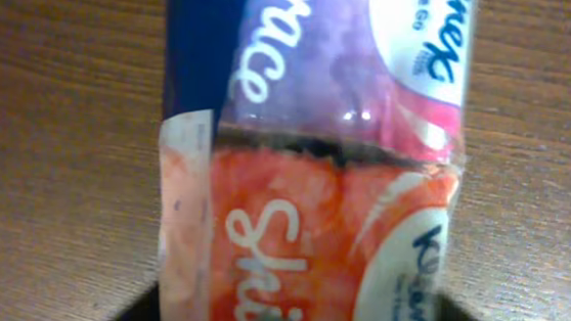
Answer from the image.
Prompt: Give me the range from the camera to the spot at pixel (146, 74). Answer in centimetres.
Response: 12.9 cm.

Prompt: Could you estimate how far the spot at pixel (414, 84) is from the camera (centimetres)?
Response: 6.0 cm.

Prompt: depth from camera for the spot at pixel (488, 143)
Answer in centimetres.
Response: 11.3 cm.

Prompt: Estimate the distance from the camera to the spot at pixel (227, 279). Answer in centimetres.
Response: 5.8 cm.

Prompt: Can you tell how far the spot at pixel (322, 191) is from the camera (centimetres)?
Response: 5.7 cm.

